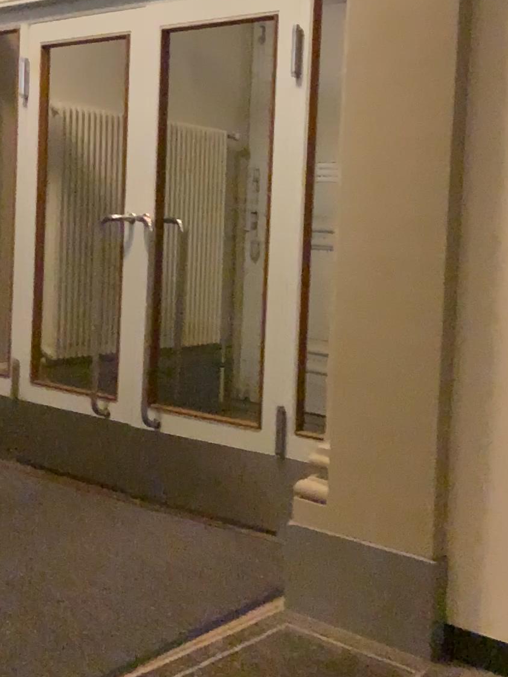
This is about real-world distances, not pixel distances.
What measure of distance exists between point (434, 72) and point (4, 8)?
2880 millimetres

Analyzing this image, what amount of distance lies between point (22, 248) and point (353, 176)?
238 cm

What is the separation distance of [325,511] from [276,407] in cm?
94

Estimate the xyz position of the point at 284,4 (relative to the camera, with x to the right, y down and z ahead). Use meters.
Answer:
(0.12, -1.31, 3.69)

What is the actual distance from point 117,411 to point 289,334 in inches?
41.1

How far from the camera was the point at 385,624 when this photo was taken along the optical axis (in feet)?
9.60

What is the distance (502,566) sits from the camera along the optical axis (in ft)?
9.05

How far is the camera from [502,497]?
108 inches

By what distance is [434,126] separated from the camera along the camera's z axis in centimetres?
270

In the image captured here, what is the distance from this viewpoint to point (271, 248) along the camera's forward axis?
3.81 metres

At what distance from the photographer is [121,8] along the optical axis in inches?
166

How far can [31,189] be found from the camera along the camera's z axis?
15.5 ft

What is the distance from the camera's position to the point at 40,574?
333 cm

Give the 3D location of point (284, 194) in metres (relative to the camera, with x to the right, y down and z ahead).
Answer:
(0.12, -0.56, 3.73)

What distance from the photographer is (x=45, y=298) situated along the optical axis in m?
4.86

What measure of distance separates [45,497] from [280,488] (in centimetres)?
106

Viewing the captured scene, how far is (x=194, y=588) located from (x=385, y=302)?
3.85 feet

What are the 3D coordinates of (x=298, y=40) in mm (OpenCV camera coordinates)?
(173, -1160, 3667)
